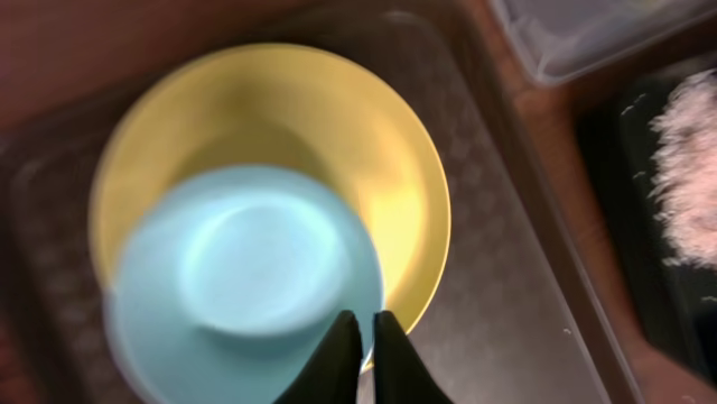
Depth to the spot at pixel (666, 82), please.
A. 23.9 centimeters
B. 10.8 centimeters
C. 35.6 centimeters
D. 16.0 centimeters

A

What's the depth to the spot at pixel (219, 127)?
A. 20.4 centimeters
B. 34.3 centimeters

A

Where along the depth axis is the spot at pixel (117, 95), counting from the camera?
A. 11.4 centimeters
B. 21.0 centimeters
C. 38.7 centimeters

B

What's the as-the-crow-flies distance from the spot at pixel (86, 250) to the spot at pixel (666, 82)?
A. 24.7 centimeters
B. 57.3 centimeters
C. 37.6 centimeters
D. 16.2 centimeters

C

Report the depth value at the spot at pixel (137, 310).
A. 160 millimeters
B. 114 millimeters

A

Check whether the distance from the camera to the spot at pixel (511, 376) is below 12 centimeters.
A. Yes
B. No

B

